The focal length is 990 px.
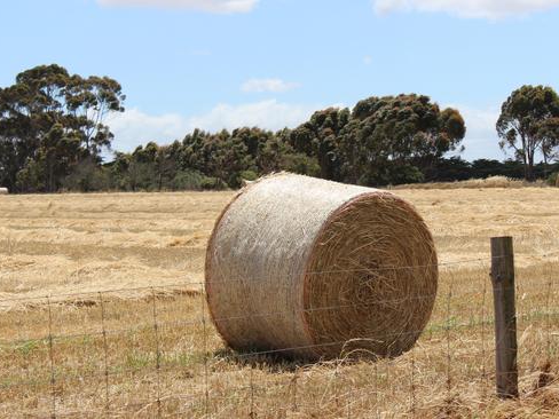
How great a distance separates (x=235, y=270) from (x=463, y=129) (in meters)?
58.2

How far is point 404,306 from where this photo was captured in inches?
396

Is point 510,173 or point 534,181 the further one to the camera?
point 510,173

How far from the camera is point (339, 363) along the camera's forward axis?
8.75 meters

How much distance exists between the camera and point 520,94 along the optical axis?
67.0 m

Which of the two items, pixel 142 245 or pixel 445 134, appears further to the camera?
pixel 445 134

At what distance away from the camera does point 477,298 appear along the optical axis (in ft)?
41.7

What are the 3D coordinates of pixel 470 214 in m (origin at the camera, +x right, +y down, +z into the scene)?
(5.67, 0.15, 29.34)

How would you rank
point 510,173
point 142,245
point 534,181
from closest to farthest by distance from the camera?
point 142,245 < point 534,181 < point 510,173

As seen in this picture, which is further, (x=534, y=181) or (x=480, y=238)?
(x=534, y=181)

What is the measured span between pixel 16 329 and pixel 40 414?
5.03 metres

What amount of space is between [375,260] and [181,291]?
5.32m

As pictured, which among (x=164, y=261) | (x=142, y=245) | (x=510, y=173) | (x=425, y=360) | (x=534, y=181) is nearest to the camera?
(x=425, y=360)

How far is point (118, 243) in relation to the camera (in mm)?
25981

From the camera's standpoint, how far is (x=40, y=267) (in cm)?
1904

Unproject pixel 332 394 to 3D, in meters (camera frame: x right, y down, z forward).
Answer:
(0.40, 1.39, 7.42)

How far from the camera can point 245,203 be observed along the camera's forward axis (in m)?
10.3

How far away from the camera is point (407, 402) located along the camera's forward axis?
7019mm

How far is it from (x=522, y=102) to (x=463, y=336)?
59.9 metres

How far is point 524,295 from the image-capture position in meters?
12.6

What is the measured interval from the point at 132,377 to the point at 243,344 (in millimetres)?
1786

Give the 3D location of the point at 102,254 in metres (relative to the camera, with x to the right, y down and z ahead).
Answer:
(-4.01, 1.03, 22.62)

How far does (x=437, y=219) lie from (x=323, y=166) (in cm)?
4418
